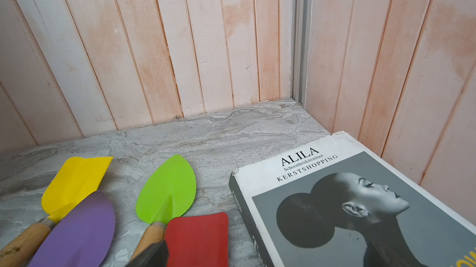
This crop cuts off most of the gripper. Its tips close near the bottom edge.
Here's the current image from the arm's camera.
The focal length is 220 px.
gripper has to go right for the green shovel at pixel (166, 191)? No.
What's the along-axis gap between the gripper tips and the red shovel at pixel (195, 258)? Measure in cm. About 7.2 centimeters.
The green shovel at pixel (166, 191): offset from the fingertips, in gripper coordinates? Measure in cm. 13.5 centimeters left, then 10.6 centimeters down, then 16.0 centimeters forward.
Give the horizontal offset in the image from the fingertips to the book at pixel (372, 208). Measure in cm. 10.0 centimeters right.
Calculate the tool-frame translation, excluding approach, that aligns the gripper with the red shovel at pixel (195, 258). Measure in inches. 2.8 inches left, then 4.2 inches down.
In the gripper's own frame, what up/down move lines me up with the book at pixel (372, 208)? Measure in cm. 6.8 centimeters down.
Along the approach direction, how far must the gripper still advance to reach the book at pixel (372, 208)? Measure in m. About 0.094 meters.
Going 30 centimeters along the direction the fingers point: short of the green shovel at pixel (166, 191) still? No.
